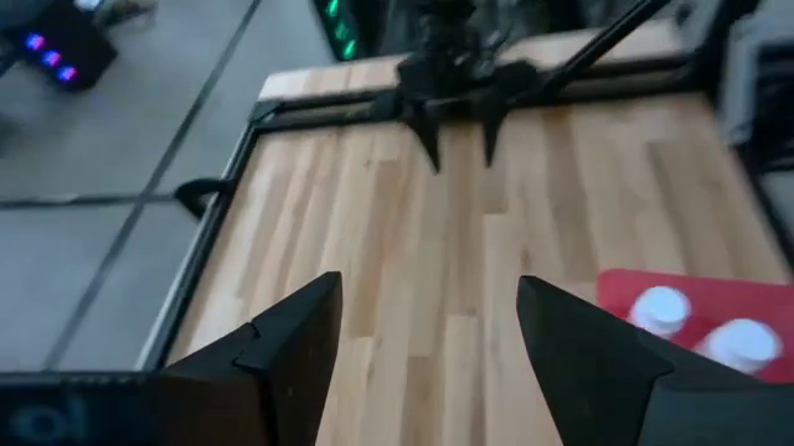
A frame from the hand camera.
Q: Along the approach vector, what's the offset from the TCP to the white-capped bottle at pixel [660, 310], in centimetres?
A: 22.3 cm
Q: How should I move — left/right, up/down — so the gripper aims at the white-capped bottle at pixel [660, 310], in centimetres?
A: right by 23.0 cm and down by 14.3 cm
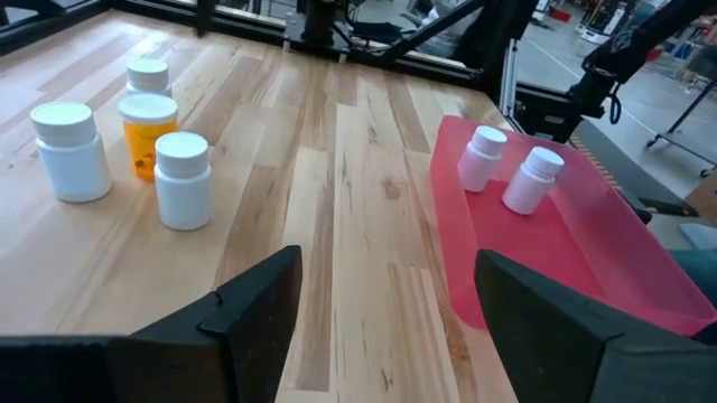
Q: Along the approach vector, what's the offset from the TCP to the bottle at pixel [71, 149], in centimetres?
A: 16.4 cm
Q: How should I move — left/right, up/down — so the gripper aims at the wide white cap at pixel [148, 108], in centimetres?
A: left by 18.9 cm and up by 2.8 cm
